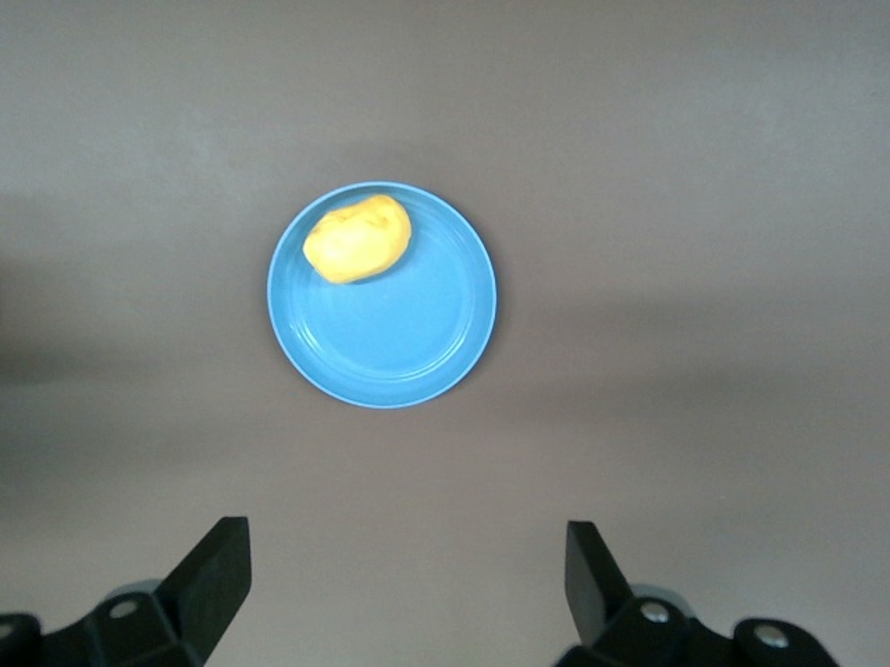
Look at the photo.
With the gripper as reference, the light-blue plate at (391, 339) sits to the left.
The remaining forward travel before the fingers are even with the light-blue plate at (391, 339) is 13 inches.
